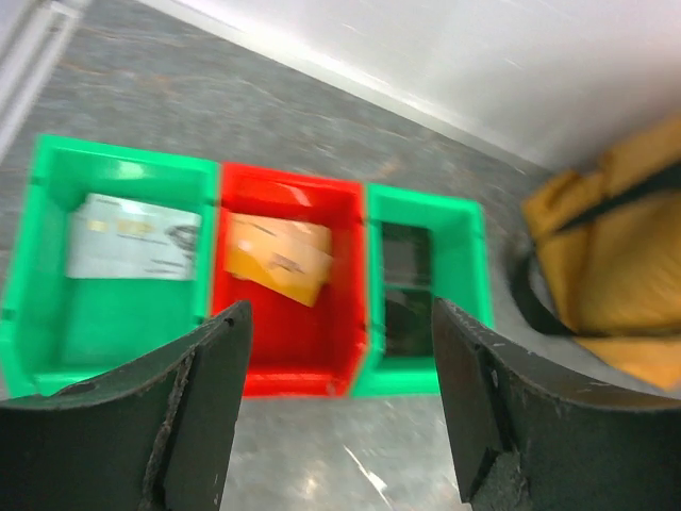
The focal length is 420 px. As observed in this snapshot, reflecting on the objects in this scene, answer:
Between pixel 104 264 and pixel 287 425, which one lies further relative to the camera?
pixel 287 425

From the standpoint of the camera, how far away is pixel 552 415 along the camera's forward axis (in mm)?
63

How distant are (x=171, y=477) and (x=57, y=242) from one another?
29.7 cm

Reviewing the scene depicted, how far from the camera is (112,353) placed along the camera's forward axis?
332 mm

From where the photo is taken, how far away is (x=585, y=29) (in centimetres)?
38.7

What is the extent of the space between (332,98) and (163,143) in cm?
19.1

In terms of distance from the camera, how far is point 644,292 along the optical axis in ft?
1.188

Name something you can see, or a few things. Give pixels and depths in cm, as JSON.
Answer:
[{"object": "tan card", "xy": [279, 258], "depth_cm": 38.4}, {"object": "pale grey card", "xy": [133, 236], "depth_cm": 34.3}, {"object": "red bin", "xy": [303, 341], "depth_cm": 38.6}]

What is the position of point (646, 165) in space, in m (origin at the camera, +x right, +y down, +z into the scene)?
(0.314, -0.095, 0.432)

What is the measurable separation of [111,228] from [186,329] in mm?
103

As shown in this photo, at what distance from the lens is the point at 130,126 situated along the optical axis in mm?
385

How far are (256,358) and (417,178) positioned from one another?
27.0 cm

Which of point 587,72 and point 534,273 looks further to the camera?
point 534,273

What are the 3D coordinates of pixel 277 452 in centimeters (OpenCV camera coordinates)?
(-6.0, 16.9, 35.8)

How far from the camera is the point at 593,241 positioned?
44.2 cm

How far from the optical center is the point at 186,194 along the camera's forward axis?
344 mm

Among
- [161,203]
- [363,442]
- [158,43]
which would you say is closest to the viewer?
[161,203]

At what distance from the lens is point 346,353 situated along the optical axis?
0.346 m
